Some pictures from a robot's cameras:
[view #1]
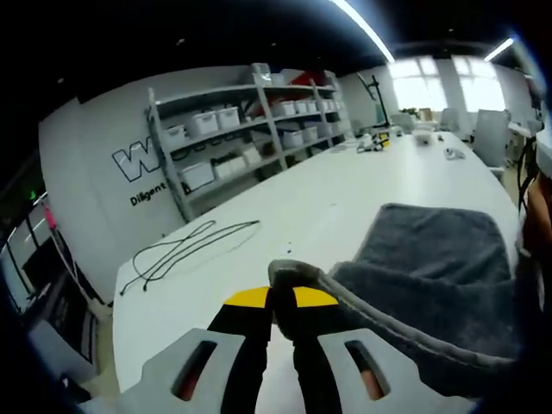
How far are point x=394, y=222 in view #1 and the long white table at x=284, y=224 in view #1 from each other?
0.298 m
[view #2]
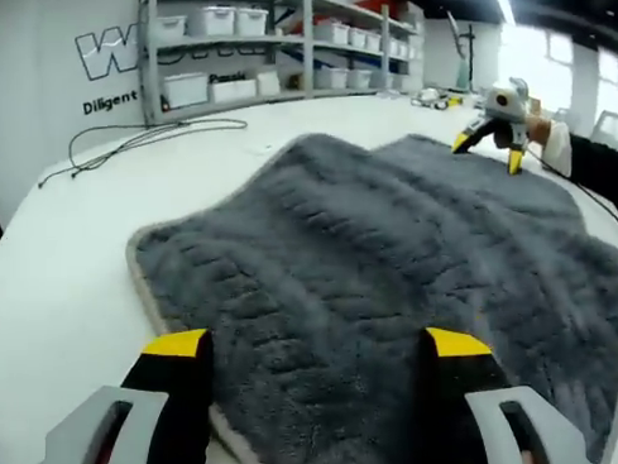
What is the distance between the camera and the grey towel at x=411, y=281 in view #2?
0.142 m
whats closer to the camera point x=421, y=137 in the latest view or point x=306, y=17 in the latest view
Point x=421, y=137 in the latest view
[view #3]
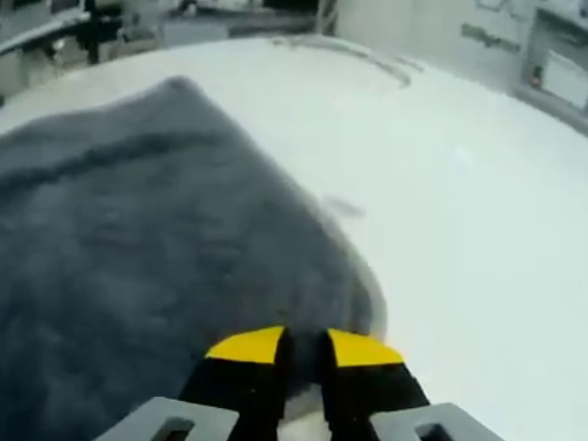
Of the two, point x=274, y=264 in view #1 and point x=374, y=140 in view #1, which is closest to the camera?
Point x=274, y=264 in view #1
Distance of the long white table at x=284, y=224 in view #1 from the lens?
0.521 m
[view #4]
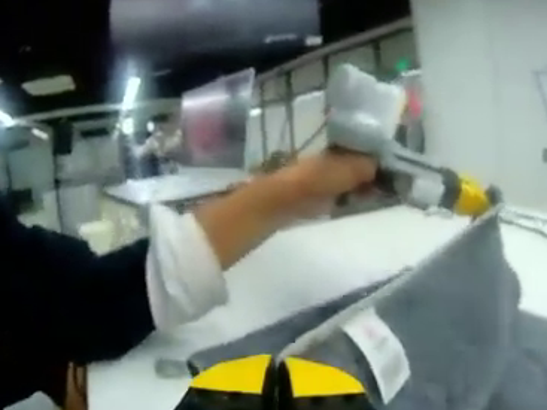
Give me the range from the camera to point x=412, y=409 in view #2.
0.088 m
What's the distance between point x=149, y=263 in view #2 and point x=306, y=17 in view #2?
2.767 m
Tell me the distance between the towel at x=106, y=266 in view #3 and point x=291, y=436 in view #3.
0.114 m
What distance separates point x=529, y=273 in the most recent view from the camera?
0.395 m
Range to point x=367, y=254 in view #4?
0.577 m
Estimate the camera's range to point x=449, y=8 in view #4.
2.295 m
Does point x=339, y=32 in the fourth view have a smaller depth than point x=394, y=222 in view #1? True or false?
False
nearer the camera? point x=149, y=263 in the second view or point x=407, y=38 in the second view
Point x=149, y=263 in the second view
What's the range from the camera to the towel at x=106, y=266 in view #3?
0.128 m
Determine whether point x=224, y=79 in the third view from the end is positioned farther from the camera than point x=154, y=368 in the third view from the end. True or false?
True
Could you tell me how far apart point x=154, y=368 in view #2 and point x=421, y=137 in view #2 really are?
0.503 m
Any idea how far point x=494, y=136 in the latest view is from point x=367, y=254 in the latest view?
2.617 m
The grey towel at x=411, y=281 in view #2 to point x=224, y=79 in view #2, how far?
2.887 m
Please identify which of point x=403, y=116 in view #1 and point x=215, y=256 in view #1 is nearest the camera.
Point x=215, y=256 in view #1
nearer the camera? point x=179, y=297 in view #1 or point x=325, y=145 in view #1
Point x=179, y=297 in view #1
